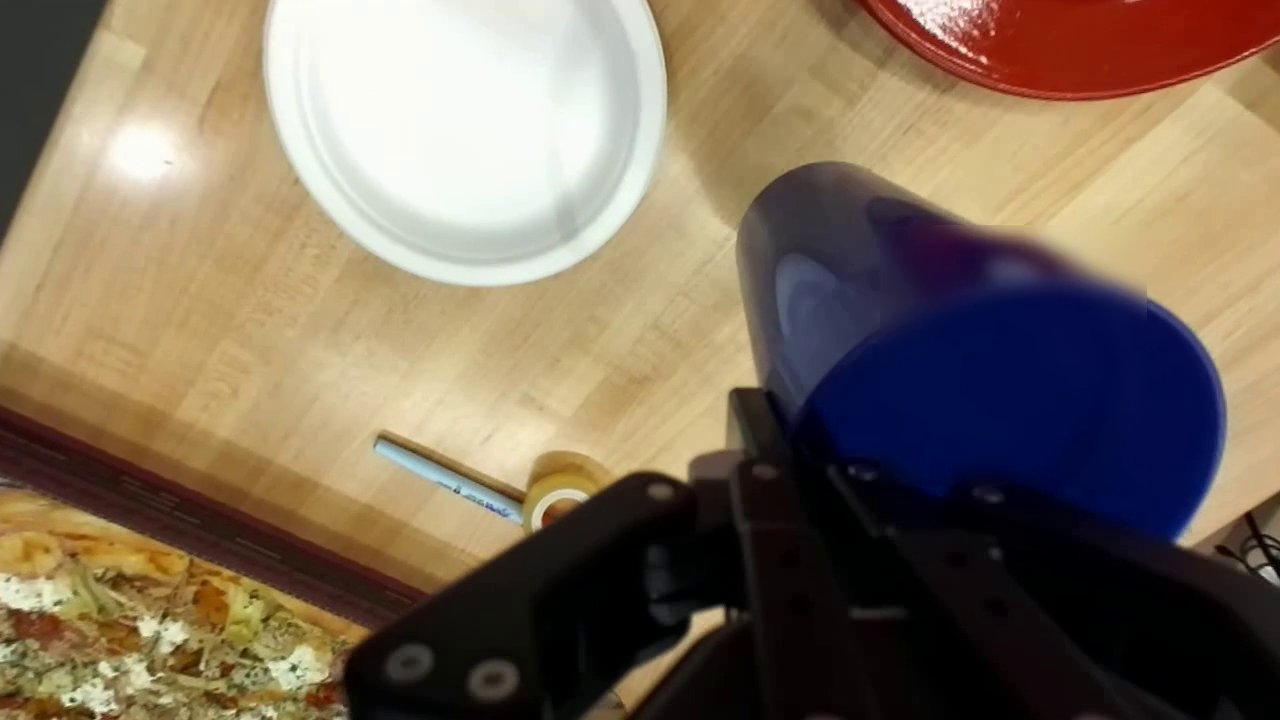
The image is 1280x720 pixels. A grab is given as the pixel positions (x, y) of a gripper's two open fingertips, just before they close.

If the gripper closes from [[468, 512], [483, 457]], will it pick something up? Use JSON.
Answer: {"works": true}

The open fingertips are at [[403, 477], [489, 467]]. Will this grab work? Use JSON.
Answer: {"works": false, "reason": "slips"}

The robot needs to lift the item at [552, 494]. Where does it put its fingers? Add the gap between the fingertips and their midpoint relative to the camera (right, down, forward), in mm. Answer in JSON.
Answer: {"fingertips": [[475, 512], [483, 460]], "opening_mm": 38, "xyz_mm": [-88, 70, 401]}

